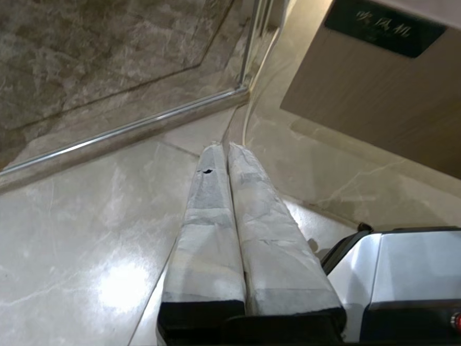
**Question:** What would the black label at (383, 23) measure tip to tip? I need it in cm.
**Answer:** 9.4cm

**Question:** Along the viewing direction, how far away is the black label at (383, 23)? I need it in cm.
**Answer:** 30.1cm

